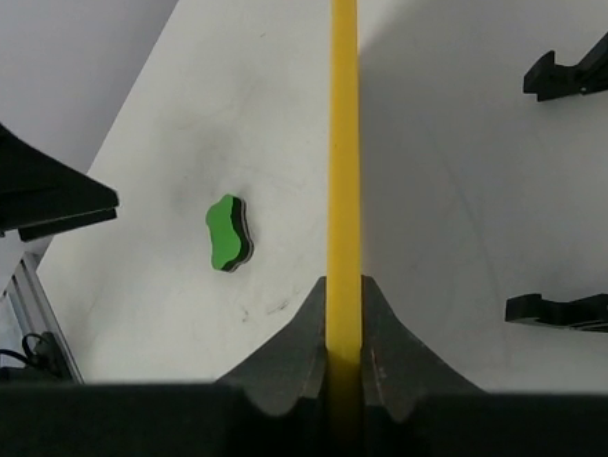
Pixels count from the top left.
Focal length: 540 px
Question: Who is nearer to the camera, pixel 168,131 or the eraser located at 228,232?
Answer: eraser located at 228,232

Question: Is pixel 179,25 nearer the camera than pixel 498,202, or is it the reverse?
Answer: pixel 498,202

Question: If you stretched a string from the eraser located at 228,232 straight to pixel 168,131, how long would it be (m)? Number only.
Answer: 0.241

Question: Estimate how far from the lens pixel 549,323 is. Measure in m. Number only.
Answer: 0.278

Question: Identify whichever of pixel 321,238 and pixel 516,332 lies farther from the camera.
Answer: pixel 321,238

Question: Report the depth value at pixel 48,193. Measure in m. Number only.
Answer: 0.389

